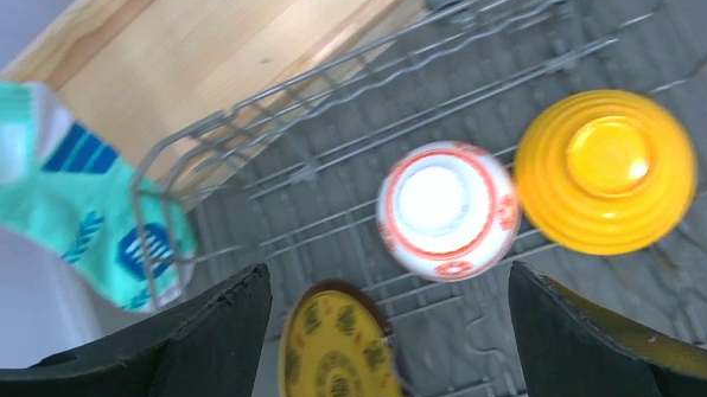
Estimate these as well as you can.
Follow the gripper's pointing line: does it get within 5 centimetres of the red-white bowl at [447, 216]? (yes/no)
no

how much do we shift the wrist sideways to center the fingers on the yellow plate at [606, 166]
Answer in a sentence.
My estimate is 14.6 centimetres right.

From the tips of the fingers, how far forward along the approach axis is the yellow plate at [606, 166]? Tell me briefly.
14.2 centimetres along the approach axis.

